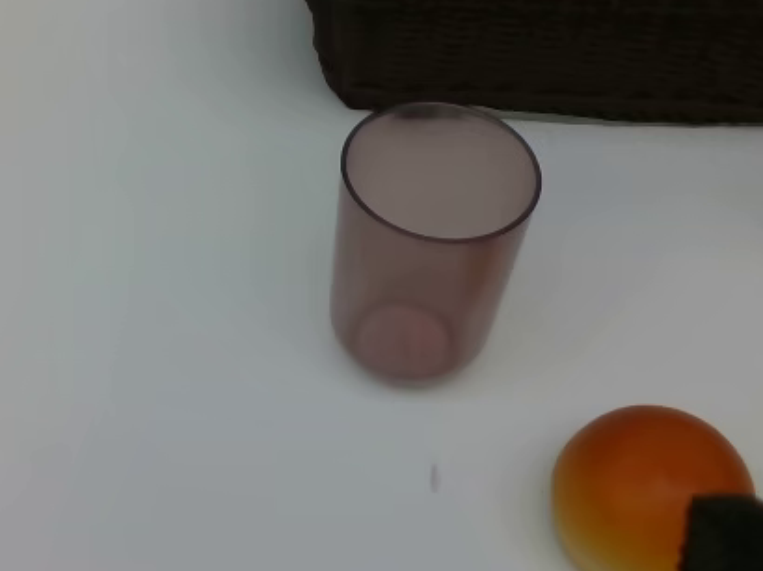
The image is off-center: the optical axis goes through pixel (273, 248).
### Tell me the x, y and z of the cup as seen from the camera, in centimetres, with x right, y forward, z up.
(6.4, 44.0, 2.0)

